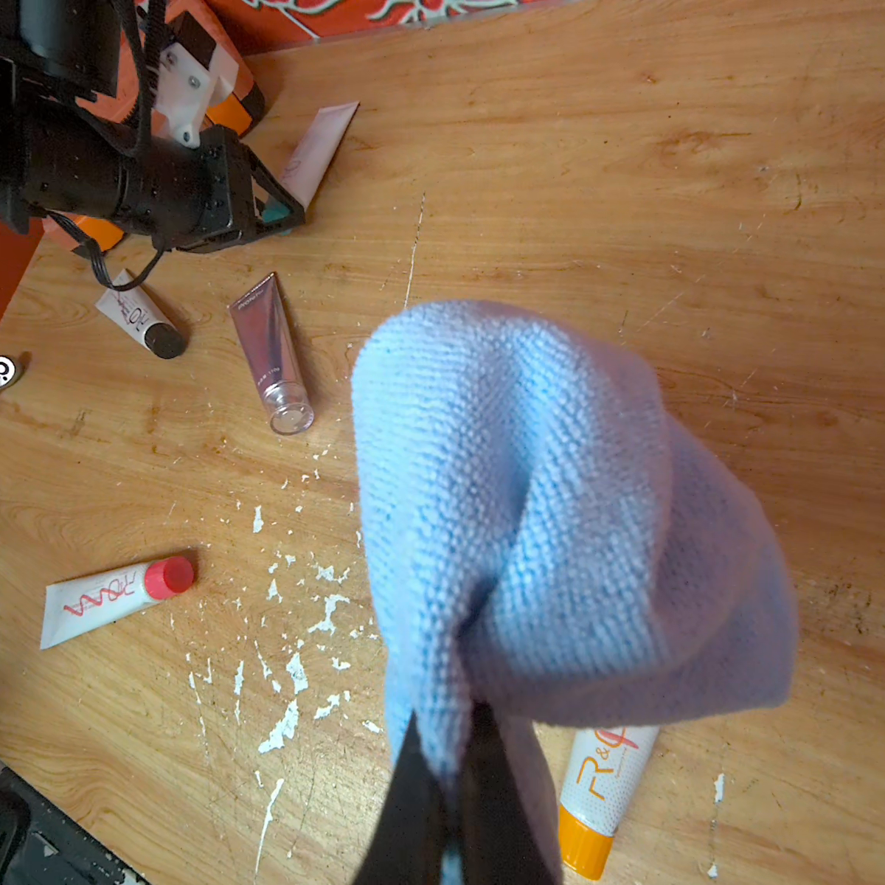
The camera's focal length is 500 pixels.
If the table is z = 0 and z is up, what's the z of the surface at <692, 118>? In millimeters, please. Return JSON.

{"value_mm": 0}

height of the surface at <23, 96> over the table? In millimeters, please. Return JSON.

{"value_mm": 206}

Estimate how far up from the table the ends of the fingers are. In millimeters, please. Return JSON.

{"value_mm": 214}

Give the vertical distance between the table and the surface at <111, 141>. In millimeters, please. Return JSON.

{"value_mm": 166}

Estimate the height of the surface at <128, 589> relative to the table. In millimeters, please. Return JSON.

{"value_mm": 28}

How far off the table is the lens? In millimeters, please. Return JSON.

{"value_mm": 315}

